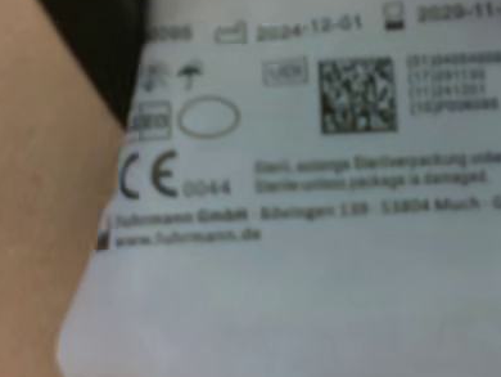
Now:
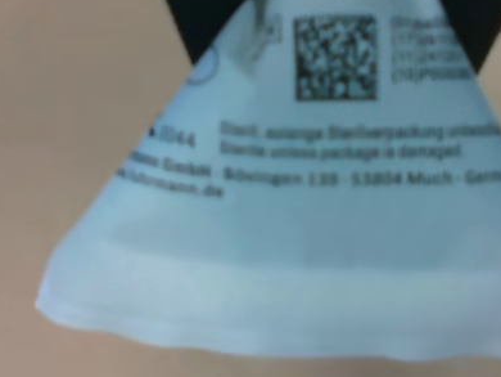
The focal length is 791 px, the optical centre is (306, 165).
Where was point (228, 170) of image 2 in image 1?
moved
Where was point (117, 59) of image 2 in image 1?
out of view
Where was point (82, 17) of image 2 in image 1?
out of view
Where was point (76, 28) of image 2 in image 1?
out of view
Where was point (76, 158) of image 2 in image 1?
out of view
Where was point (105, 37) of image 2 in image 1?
out of view
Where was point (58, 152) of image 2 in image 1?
out of view
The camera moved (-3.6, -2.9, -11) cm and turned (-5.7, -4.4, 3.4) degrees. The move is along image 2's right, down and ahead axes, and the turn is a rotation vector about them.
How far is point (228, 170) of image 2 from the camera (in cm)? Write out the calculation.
Match in image 1: it moved, so can't triangulate
Depth by eye ~ 9.0 cm
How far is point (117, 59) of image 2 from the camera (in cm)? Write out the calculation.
Match in image 1: out of view, so can't triangulate
Depth by eye ~ 26.0 cm
